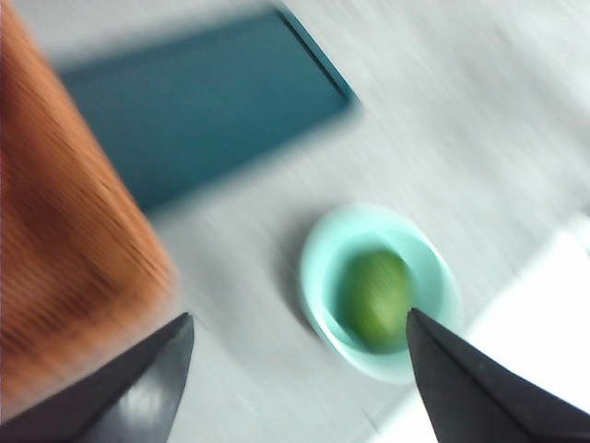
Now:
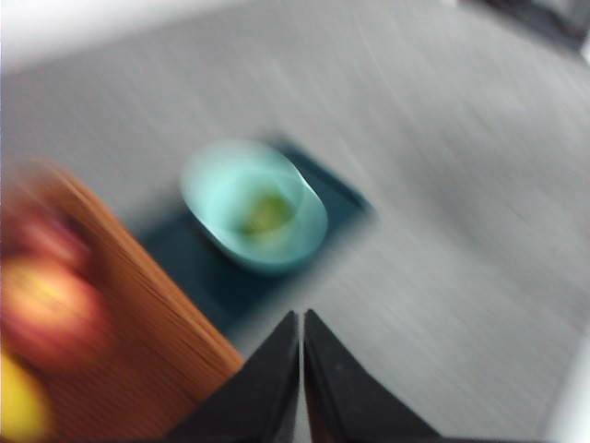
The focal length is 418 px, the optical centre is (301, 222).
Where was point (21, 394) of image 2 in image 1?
out of view
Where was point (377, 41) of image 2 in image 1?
out of view
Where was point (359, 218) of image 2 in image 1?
[339, 114]
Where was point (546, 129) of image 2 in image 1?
[557, 59]
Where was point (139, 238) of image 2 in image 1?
[63, 75]
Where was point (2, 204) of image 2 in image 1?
out of view
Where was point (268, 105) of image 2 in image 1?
out of view
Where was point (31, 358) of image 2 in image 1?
out of view
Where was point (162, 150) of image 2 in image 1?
out of view
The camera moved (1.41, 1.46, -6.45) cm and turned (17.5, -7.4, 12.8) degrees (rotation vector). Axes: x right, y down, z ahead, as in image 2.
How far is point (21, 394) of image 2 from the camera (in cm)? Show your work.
Same point in image 1: out of view, so can't triangulate
Depth: about 29.8 cm
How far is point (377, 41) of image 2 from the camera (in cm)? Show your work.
Same point in image 1: out of view, so can't triangulate
Depth: about 78.6 cm
